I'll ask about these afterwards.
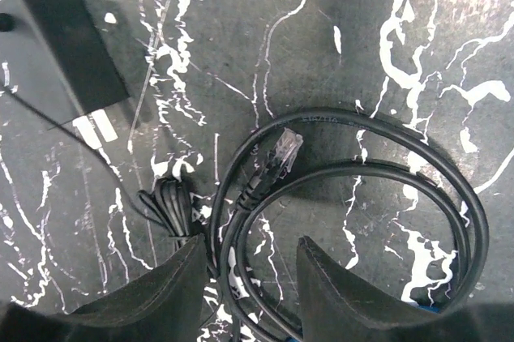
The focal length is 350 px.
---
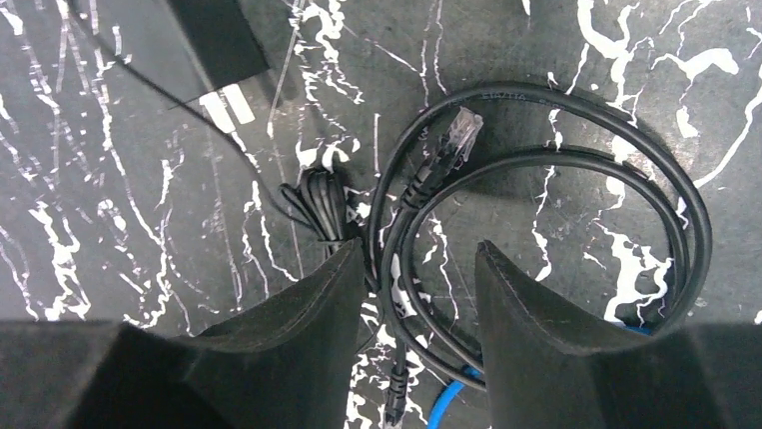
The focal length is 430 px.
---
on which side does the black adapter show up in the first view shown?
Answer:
Left
